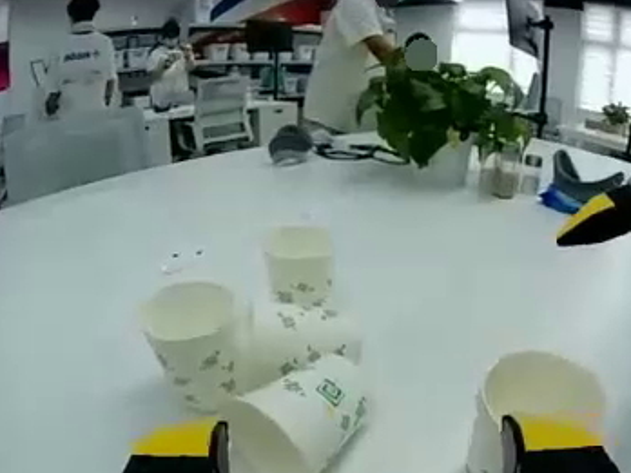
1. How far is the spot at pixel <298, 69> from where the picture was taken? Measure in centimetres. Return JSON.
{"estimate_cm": 551.1}
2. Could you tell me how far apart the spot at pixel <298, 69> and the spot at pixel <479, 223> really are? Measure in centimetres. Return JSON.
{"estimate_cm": 553.2}
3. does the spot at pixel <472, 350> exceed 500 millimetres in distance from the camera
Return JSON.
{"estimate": false}
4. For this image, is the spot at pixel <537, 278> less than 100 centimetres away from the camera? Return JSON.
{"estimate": true}
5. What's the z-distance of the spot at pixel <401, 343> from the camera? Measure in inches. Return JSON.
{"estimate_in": 13.7}
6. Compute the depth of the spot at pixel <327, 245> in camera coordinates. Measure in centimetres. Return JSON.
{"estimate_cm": 36.7}
